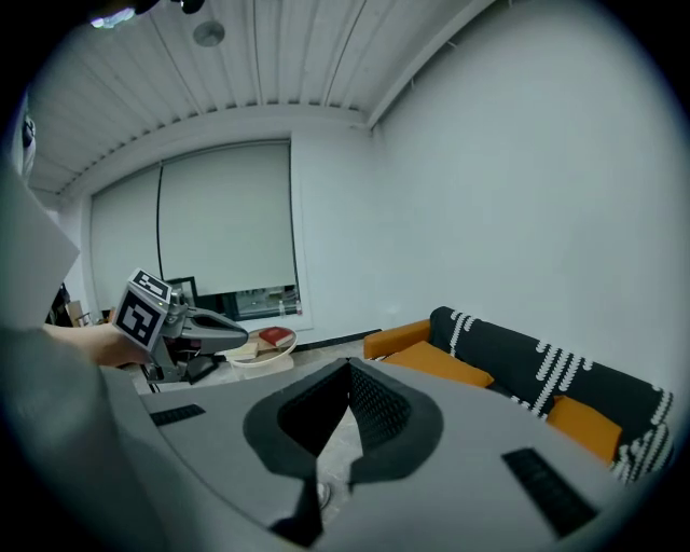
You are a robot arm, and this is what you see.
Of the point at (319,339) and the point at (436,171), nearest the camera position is the point at (436,171).
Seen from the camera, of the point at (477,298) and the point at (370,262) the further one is the point at (370,262).
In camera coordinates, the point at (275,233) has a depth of 5.4 feet.
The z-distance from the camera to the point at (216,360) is 4.6 feet.
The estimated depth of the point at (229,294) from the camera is 5.4 feet.
